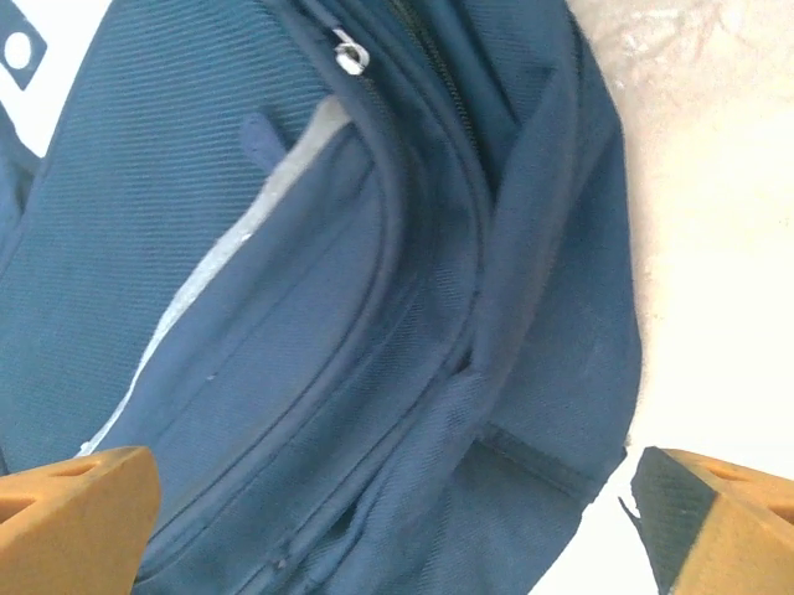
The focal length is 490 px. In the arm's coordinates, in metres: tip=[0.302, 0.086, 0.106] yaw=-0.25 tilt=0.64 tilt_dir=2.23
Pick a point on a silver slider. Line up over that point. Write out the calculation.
Silver slider: at (350, 52)
Spot straight below the gripper: (476, 411)
Offset right in the picture ≈ -0.036 m
Offset up in the picture ≈ 0.097 m
Picture right, in the arm's axes = (cos(yaw), sin(yaw)) = (cos(-0.25), sin(-0.25)) = (0.969, -0.247)
Picture up, in the arm's axes = (-sin(yaw), cos(yaw)) = (0.247, 0.969)
Move = offset right × picture right + offset up × picture up = -0.036 × (0.969, -0.247) + 0.097 × (0.247, 0.969) = (-0.011, 0.103) m
Target = tip + move = (0.302, 0.086) + (-0.011, 0.103) = (0.291, 0.189) m
Distance to move = √((-0.011)² + 0.103²) = 0.104 m
Lined up already (within 0.02 m)? 0.104 ≥ 0.02, so no
